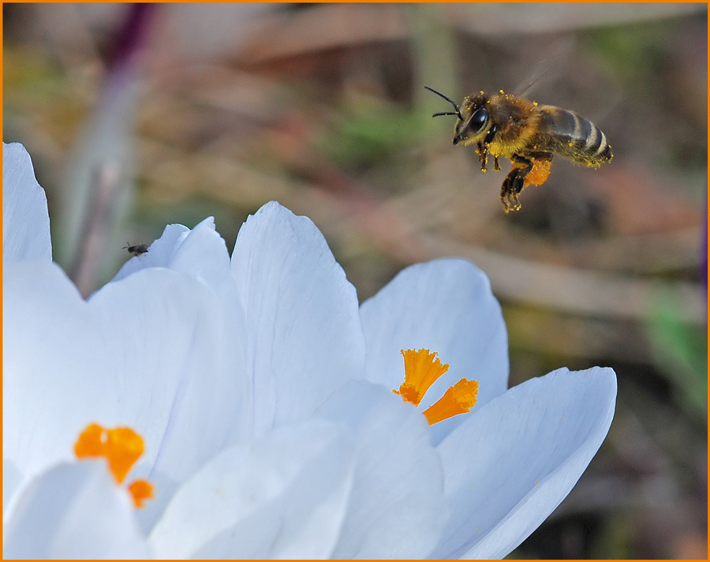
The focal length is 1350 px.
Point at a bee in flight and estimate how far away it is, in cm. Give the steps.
Position in the image: (525, 138)
Edges: (432, 116), (610, 158)
Size in the image = sqrt((610 - 432)**2 + (158 - 116)**2) = 183 px
True size ~ 1.5 cm
Distance = focal length * true size / size in the image = 1350 * 1.5 / 183 = 11.1 cm
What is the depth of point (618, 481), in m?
0.143
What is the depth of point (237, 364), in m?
0.077
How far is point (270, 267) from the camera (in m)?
0.082
